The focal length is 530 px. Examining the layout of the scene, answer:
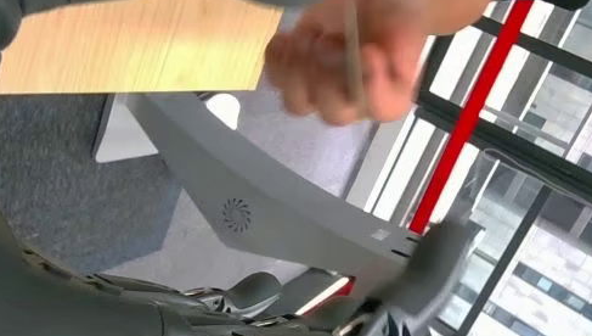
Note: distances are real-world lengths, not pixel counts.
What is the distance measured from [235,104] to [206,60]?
1.564 m

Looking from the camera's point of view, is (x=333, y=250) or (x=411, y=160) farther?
(x=411, y=160)

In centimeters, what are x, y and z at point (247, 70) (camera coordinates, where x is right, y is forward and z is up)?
(-6.0, 65.8, 12.3)

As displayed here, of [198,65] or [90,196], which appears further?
[90,196]

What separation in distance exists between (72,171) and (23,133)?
23.0 cm

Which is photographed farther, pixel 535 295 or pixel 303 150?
pixel 535 295

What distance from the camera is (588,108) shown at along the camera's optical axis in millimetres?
3224

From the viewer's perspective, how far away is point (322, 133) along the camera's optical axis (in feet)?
9.805

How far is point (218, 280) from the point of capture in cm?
277.9

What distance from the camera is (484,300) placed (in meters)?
3.855

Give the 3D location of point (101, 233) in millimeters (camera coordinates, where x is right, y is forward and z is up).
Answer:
(-650, 1816, -217)

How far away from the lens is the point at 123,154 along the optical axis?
5.361 feet

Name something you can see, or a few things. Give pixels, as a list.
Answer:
- card [354, 48]

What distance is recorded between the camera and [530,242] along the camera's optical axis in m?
3.668

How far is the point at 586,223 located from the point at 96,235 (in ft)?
10.309

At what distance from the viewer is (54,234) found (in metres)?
1.650

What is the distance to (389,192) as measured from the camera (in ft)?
13.666

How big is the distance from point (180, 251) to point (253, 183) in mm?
1074
